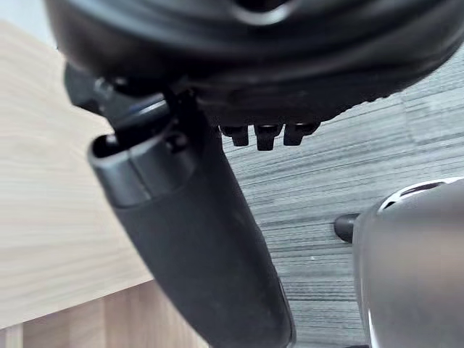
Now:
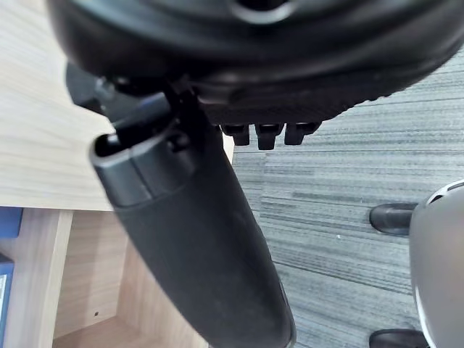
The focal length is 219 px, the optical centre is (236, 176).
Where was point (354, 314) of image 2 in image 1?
[347, 334]
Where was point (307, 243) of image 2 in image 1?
[286, 272]
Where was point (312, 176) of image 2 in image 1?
[275, 204]
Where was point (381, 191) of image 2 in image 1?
[338, 204]
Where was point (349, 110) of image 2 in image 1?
hidden
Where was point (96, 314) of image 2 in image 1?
out of view
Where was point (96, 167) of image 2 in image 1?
on the gripper
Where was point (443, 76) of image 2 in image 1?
hidden
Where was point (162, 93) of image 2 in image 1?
on the gripper
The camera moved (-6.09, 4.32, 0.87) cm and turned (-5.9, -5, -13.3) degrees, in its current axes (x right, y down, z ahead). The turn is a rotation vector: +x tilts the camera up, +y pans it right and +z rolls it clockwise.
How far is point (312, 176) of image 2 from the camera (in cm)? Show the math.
In image 1: (275, 204)
Lens distortion: small
Without the rotation = (275, 204) rotated by (5.9, 5, 13.3) degrees = (289, 192)
Shift in x = 289 - 312 = -23 px
Pixels from centre = 289 - 236 = 53 px
Depth = (focal length * move right - pixels from centre * move ahead) / shift = (219 * (-6.09) - 53 * 0.87) / (-23) = (-1333.71 - 46.11) / (-23) = -1379.82 / (-23) = 60.0 cm
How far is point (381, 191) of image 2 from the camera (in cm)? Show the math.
In image 1: (338, 204)
Lens distortion: small
Without the rotation = (338, 204) rotated by (5.9, 5, 13.3) degrees = (354, 208)
Shift in x = 354 - 381 = -27 px
Pixels from centre = 354 - 236 = 118 px
Depth = (focal length * move right - pixels from centre * move ahead) / shift = (219 * (-6.09) - 118 * 0.87) / (-27) = (-1333.71 - 102.66) / (-27) = -1436.37 / (-27) = 53.2 cm
